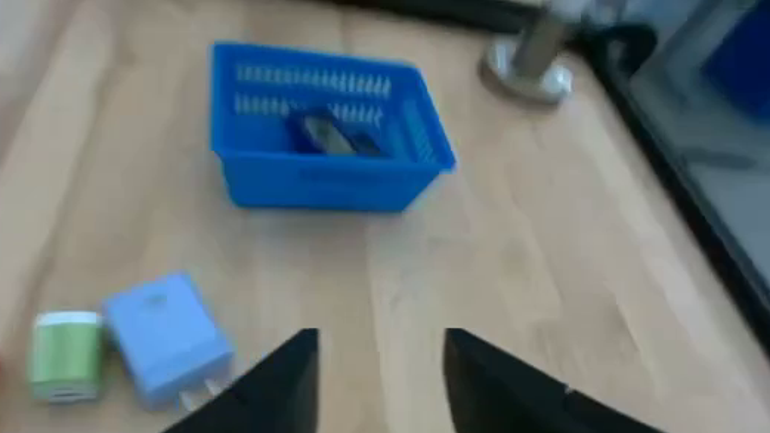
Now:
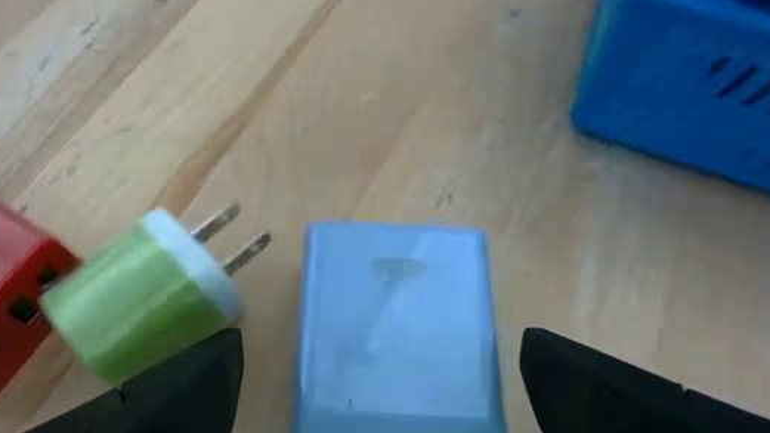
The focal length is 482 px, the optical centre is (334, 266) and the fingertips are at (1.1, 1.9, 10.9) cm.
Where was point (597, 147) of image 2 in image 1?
[254, 209]
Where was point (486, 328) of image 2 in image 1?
[206, 311]
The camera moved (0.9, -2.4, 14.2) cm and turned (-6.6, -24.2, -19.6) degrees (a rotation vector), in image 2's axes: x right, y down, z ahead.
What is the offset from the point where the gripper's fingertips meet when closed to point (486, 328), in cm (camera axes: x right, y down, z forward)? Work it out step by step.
Match in image 1: (206, 311)
Lens distortion: small
With the camera's turn undone = (206, 311) rotated by (6.6, 24.2, 19.6) degrees = (411, 245)
Parallax in y = 245 - 328 = -83 px
Pixels from centre = 245 - 266 = -21 px
Depth = (focal length × move down - pixels from centre × move ahead) / parallax = (482 × (-2.4) - (-21) × 14.2) / (-83) = (-1156.8 - (-298.2)) / (-83) = -858.6 / (-83) = 10.3 cm
Right of the camera = (x - centre x) × depth / focal length = (486 - 334) × 10.3 / 482 = 3.2 cm
Down from the camera = (y - centre y) × depth / focal length = (328 - 266) × 10.3 / 482 = 1.3 cm
From the fingertips = (right, down, depth) - fingertips = (3.2, 1.3, 10.3) - (1.1, 1.9, 10.9) = (2.1, -0.6, -0.6) cm
Between the fingers? maybe
